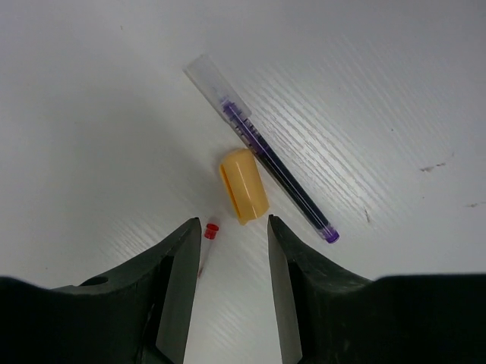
> What lateral offset separates the cap seen at <241, 180> from the gripper's fingertips? Answer in a sentence.
I'd say 0.4cm to the right.
> How far forward along the gripper's pointing direction does the cap seen at <241, 180> sit relative to the gripper's fingertips? Tell me briefly.
Something like 2.8cm.
